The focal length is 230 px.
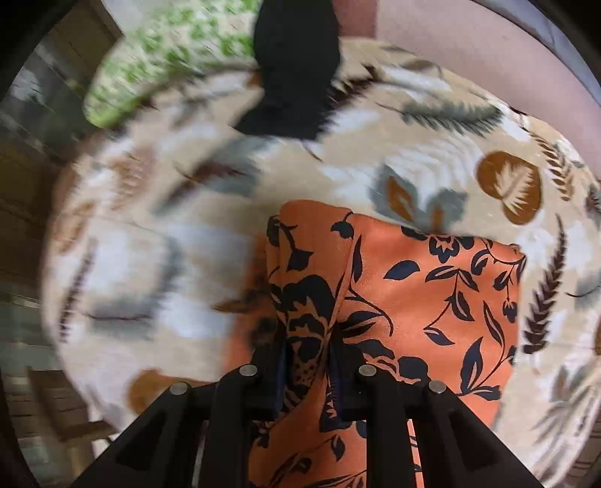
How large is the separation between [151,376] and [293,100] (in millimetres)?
368

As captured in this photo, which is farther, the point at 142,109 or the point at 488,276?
the point at 142,109

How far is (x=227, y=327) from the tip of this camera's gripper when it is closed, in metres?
0.105

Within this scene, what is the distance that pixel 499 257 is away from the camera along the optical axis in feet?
0.537

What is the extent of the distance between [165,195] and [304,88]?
0.225 meters

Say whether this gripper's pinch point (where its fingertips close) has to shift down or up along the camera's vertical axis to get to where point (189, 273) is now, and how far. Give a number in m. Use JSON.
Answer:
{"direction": "up", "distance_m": 0.029}

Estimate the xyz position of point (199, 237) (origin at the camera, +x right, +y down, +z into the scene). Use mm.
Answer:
(-95, -24, 193)

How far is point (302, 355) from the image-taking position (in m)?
0.101

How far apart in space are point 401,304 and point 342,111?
9.60 inches

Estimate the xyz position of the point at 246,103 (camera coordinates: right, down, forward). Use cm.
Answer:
(-8.0, -22.4, 25.8)

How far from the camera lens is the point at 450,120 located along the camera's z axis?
227 mm

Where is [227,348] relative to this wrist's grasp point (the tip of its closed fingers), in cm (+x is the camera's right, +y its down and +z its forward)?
(-7.3, 4.2, 6.8)

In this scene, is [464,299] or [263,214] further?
[263,214]

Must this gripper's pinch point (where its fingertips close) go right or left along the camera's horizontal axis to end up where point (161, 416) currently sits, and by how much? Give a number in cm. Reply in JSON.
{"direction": "left", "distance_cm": 4.7}

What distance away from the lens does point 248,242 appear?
21.4 cm

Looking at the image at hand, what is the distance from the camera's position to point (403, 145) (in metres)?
0.229

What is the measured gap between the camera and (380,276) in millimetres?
150

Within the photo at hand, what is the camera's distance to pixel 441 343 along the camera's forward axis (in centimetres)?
14.4

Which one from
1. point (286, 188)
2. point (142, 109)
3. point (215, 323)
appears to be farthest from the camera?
point (142, 109)

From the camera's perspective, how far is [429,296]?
152mm

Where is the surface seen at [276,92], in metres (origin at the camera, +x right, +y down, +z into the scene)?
(-0.035, -0.221, 0.235)

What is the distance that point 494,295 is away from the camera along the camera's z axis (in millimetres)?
157

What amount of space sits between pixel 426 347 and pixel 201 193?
23.9cm

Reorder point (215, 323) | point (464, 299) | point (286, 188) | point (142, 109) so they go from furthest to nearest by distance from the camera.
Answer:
point (142, 109) > point (286, 188) > point (215, 323) > point (464, 299)

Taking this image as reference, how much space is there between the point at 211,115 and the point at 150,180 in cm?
13.0

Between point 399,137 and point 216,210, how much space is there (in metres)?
0.224

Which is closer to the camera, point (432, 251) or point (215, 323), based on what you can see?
point (432, 251)
